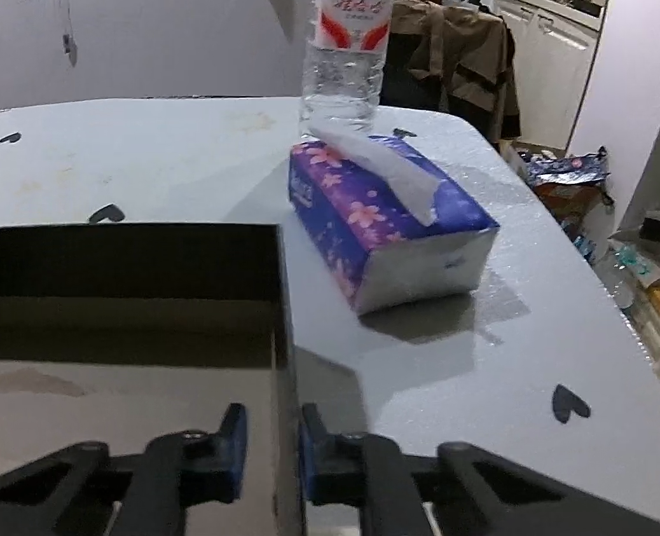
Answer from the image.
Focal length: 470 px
Let me know the depth of the purple tissue pack. (Unit: inches) Number only.
9.6
